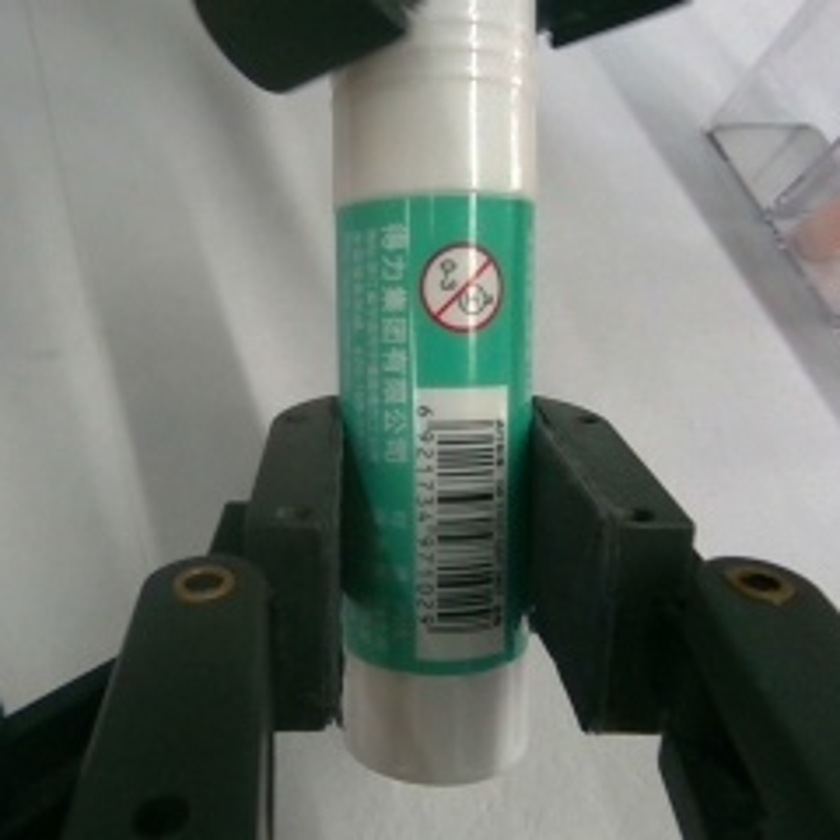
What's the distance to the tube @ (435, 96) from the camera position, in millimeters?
79 millimeters
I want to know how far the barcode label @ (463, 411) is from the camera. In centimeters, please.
8 centimeters
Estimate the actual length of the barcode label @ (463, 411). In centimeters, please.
3 centimeters
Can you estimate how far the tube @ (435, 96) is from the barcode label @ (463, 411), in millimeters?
33 millimeters
